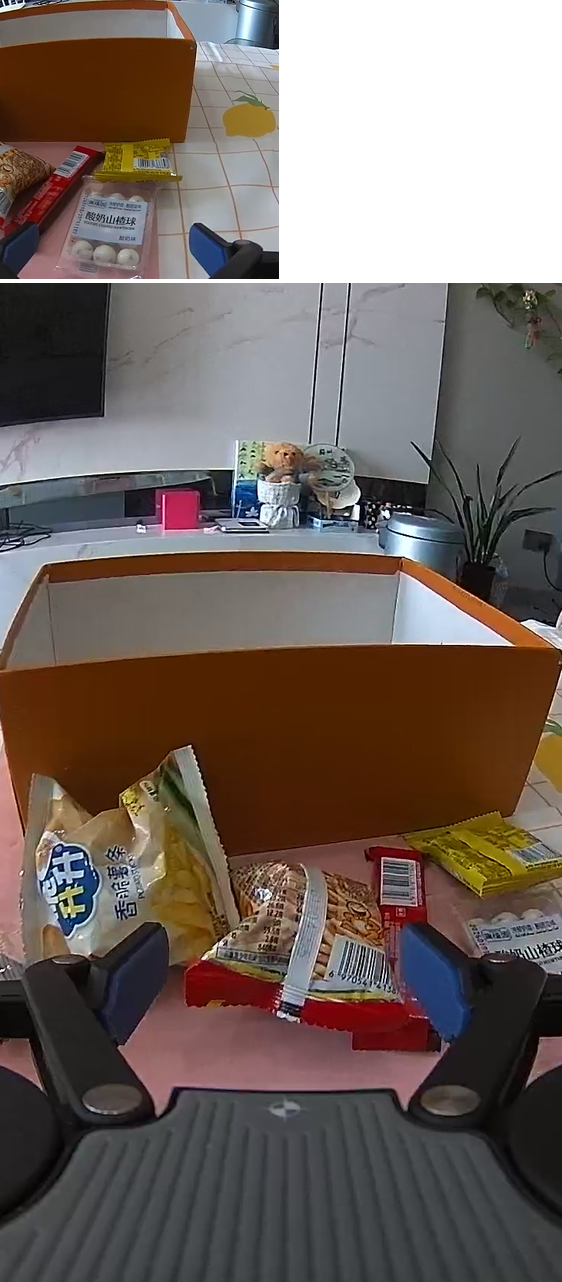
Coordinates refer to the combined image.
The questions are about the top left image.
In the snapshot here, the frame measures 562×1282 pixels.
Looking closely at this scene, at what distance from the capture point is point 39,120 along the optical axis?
10.94 inches

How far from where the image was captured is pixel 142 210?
0.208 meters

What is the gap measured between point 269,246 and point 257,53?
47.1 cm

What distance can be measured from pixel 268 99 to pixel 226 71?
95mm

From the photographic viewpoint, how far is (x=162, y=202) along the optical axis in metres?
0.237

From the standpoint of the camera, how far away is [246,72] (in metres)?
0.460

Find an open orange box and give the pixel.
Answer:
(60,90)

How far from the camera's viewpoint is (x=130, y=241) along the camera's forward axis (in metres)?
0.187

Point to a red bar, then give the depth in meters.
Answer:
(60, 185), 0.226 meters

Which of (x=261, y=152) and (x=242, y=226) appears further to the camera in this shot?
(x=261, y=152)

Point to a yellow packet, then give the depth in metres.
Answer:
[137, 162], 0.234 metres

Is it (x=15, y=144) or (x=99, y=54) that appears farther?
(x=15, y=144)

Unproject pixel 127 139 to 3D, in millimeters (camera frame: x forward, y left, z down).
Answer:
(297, 14, 0)

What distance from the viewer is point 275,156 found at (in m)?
0.285

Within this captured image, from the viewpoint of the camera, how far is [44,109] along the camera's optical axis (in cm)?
27.0

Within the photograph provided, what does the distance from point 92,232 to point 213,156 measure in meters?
0.155

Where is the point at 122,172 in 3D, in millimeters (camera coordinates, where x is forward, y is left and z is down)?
(218, 14, 27)

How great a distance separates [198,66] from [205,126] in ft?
0.579

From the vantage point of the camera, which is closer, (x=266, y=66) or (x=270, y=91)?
(x=270, y=91)

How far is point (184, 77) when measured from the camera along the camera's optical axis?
250 mm
